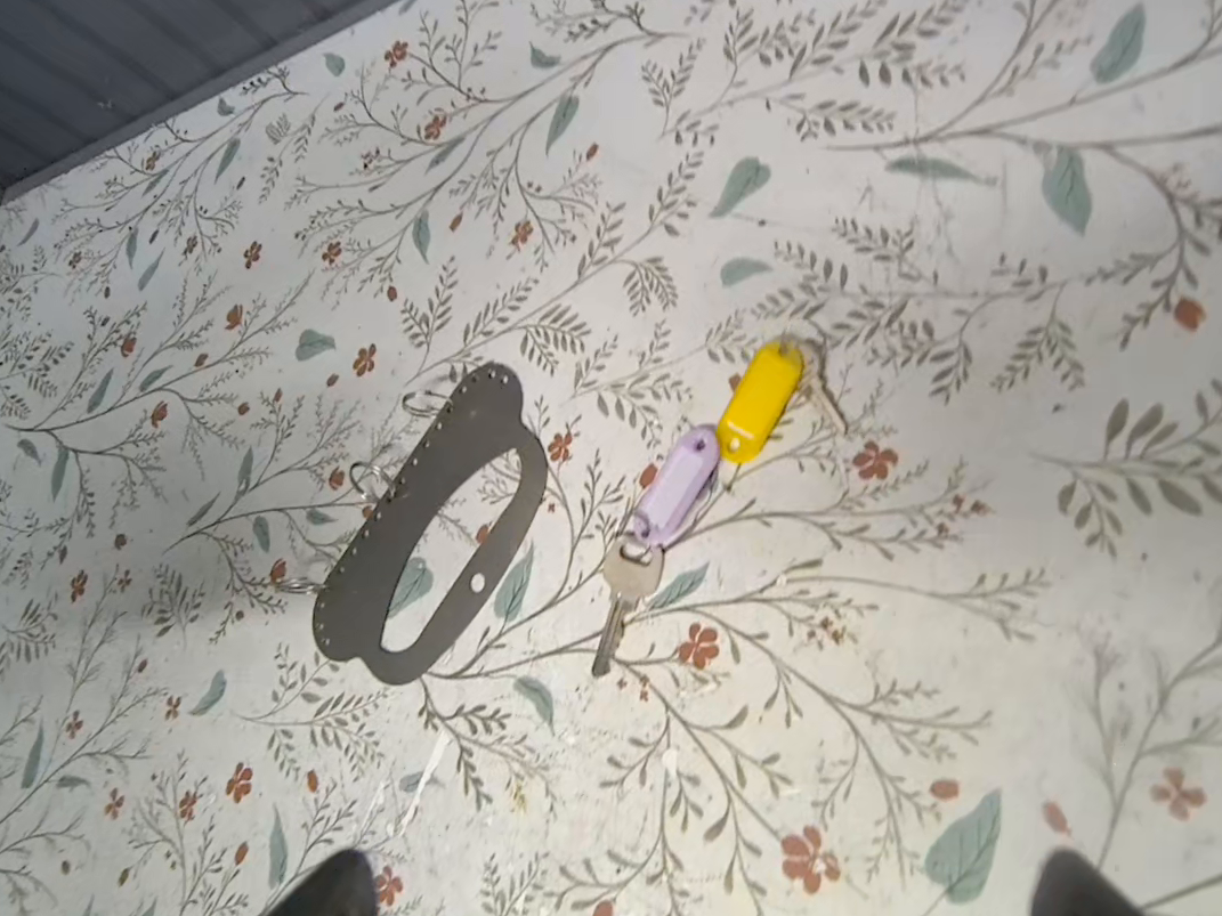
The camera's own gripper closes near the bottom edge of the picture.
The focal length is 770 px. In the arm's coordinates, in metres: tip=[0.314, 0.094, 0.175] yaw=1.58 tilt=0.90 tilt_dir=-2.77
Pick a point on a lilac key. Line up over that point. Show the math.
Lilac key: pixel (672, 495)
Spot straight below the gripper: (936, 825)
Gap right in the image ≈ -0.089 m
Gap up in the image ≈ 0.109 m
Image right, in the arm's axes = (cos(yaw), sin(yaw)) = (cos(1.58), sin(1.58)) = (-0.009, 1.000)
Image up, in the arm's axes = (-sin(yaw), cos(yaw)) = (-1.000, -0.009)
Move = gap right × image right + gap up × image up = -0.089 × (-0.009, 1.000) + 0.109 × (-1.000, -0.009) = (-0.108, -0.090) m
Target = tip + move = (0.314, 0.094) + (-0.108, -0.090) = (0.206, 0.004) m
Length of the move = √((-0.108)² + (-0.090)²) = 0.141 m
Lined up before moving (within 0.02 m)? 0.141 ≥ 0.02, so no
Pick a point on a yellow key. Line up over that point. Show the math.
Yellow key: pixel (779, 363)
Spot straight below the gripper: (936, 825)
Gap right in the image ≈ -0.043 m
Gap up in the image ≈ 0.152 m
Image right, in the arm's axes = (cos(yaw), sin(yaw)) = (cos(1.58), sin(1.58)) = (-0.009, 1.000)
Image up, in the arm's axes = (-sin(yaw), cos(yaw)) = (-1.000, -0.009)
Move = gap right × image right + gap up × image up = -0.043 × (-0.009, 1.000) + 0.152 × (-1.000, -0.009) = (-0.152, -0.044) m
Target = tip + move = (0.314, 0.094) + (-0.152, -0.044) = (0.162, 0.050) m
Length of the move = √((-0.152)² + (-0.044)²) = 0.158 m
Lined up before moving (within 0.02 m)? 0.158 ≥ 0.02, so no
